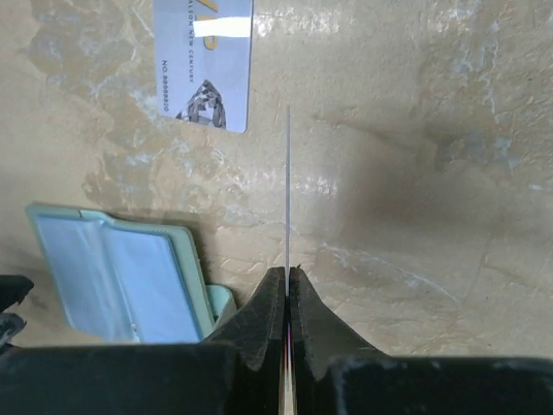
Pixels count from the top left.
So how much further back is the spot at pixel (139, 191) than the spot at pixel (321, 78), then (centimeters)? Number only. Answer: 7.3
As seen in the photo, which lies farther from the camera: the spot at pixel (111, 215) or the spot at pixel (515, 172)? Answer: spot at pixel (111, 215)
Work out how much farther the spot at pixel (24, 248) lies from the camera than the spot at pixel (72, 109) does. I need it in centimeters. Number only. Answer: 8.2
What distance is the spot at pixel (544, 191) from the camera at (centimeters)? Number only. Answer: 14.7
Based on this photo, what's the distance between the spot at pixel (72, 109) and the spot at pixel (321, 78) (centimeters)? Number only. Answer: 15.9
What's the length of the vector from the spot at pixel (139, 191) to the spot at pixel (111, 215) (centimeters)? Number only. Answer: 3.5
